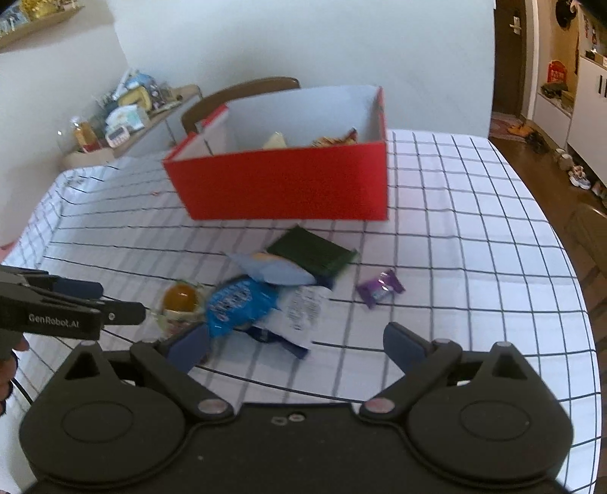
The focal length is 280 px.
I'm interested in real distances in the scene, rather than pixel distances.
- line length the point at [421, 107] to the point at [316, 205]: 99.7 centimeters.
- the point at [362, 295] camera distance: 26.7 centimeters.
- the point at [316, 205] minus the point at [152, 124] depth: -51.2 centimeters.
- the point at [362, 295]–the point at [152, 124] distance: 97.5 centimeters.
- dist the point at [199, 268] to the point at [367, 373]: 23.3 centimeters.
